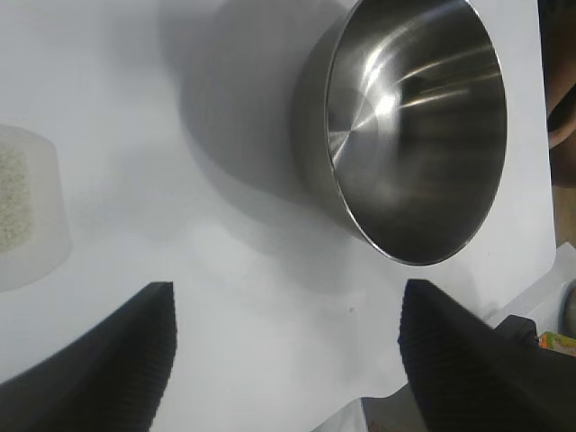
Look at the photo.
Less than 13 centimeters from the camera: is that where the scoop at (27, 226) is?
No.

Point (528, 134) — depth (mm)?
638

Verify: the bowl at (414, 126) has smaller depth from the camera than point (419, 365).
No.

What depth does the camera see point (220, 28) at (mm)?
346

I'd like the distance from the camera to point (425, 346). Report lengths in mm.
106

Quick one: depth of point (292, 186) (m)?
0.398

